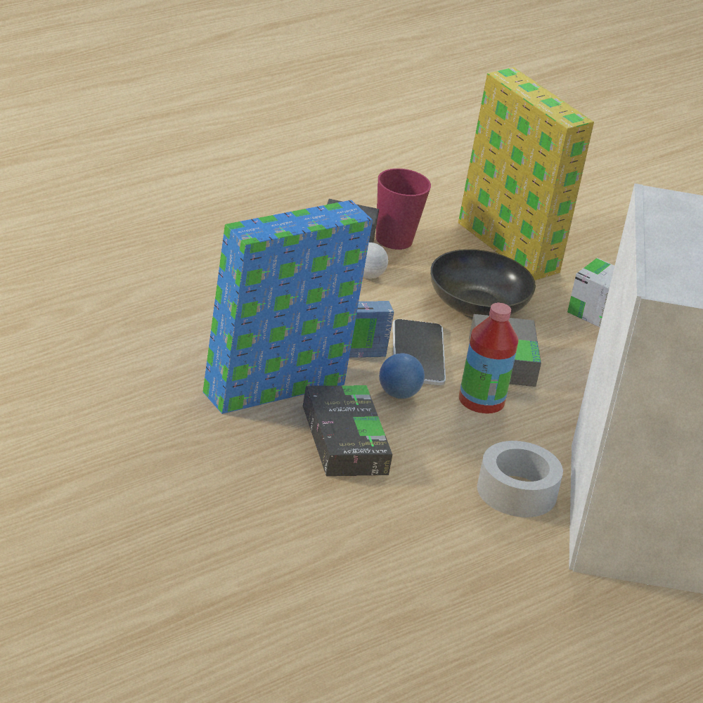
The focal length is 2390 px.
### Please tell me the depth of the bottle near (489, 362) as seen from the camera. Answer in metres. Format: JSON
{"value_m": 3.47}

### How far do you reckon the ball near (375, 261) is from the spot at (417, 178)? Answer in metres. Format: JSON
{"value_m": 0.20}

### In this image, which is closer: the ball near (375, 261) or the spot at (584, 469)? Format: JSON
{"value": "spot at (584, 469)"}

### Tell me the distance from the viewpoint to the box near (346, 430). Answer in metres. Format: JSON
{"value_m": 3.37}

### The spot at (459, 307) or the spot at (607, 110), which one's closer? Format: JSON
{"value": "spot at (459, 307)"}

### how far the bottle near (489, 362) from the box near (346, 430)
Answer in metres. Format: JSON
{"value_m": 0.25}

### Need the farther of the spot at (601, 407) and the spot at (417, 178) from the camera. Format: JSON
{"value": "spot at (417, 178)"}

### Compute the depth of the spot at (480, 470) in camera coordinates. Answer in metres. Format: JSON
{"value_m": 3.35}

